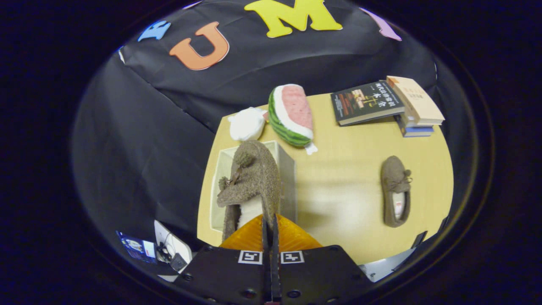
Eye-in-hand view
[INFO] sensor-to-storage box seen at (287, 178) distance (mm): 359
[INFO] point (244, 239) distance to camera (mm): 86
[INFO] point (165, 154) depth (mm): 702
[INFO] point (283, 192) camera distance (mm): 316
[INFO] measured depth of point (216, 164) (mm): 620
